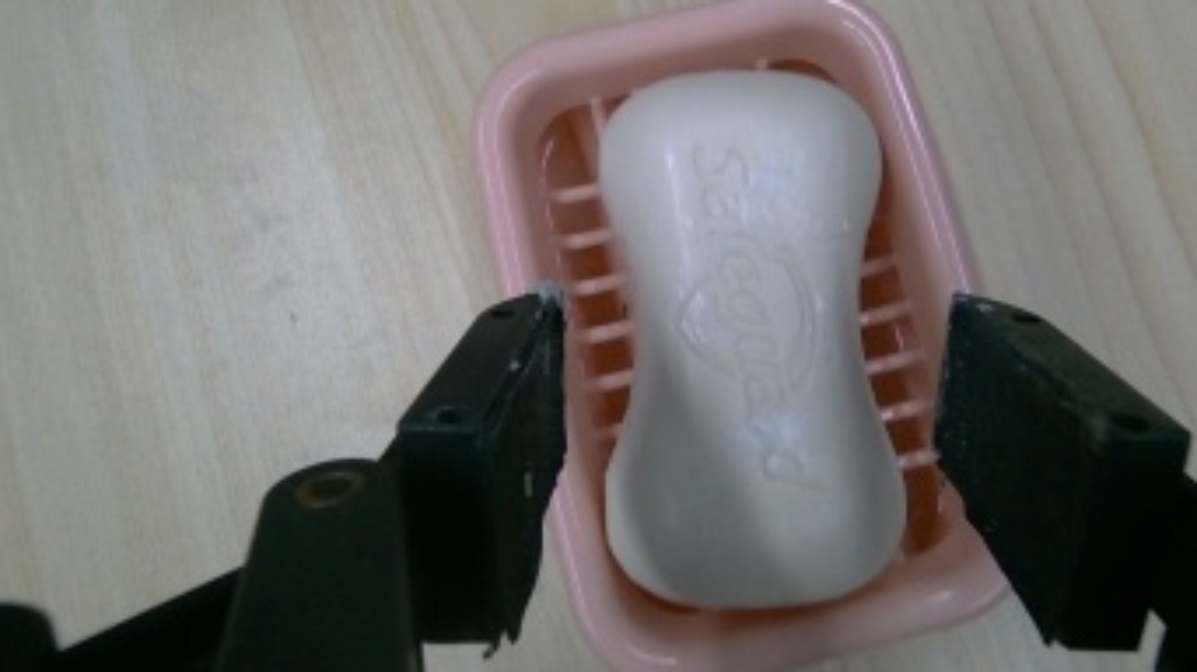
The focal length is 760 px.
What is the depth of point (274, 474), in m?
0.164
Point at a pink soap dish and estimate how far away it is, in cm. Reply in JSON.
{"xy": [799, 29], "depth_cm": 14.7}
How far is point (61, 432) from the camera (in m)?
0.164
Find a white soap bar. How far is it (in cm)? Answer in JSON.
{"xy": [754, 474], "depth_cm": 12.0}
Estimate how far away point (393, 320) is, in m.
0.169
